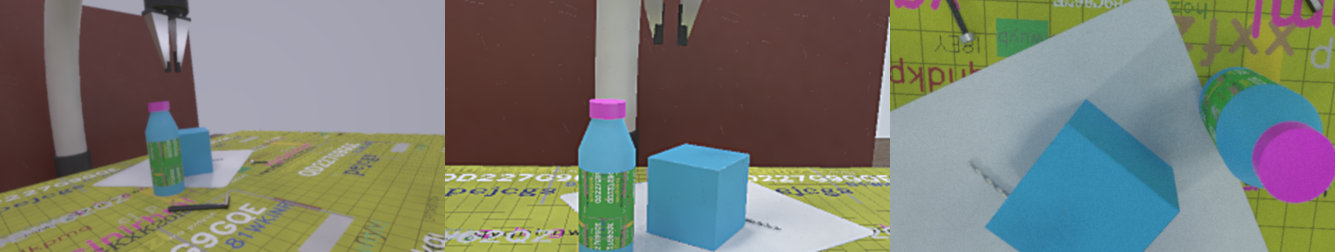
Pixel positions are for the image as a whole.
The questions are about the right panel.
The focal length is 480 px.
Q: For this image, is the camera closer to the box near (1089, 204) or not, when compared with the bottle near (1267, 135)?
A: no
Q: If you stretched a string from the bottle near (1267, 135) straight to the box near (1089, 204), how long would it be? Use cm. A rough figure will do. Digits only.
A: 11
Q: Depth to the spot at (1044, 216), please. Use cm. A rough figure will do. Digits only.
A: 26
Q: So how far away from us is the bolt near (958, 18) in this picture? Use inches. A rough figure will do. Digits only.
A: 12
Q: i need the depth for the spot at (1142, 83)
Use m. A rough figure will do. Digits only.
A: 0.32
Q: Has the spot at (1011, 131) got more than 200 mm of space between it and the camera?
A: yes
